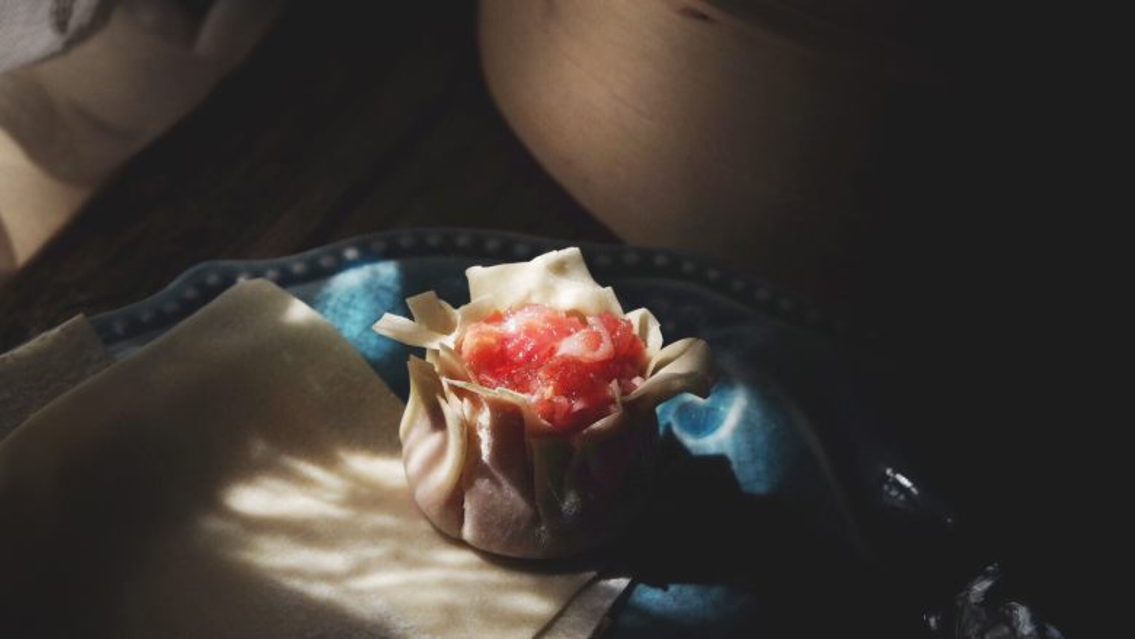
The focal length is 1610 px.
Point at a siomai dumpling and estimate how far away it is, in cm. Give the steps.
Location: (537, 408)
Endpoints: (476, 545), (592, 280)
Size in pixels = sqrt((592 - 476)^2 + (545 - 280)^2) = 289 px
Actual size: about 4.4 cm
Depth = focal length * actual size / size in pixels = 1610 * 4.4 / 289 = 24.5 cm
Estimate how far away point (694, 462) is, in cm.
25.9
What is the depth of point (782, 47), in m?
0.269
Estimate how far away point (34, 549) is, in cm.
23.1
